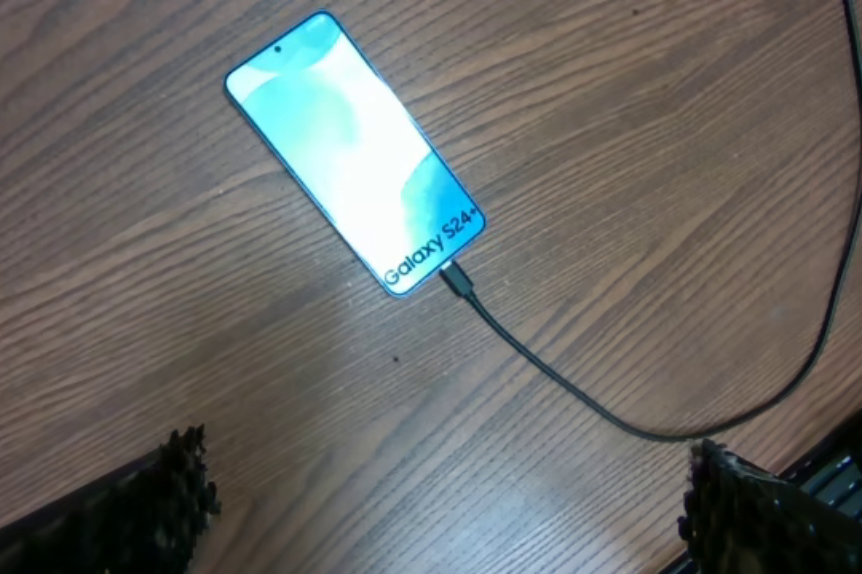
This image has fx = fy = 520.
The phone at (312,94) lies roughly 25.7 cm from the fingertips.
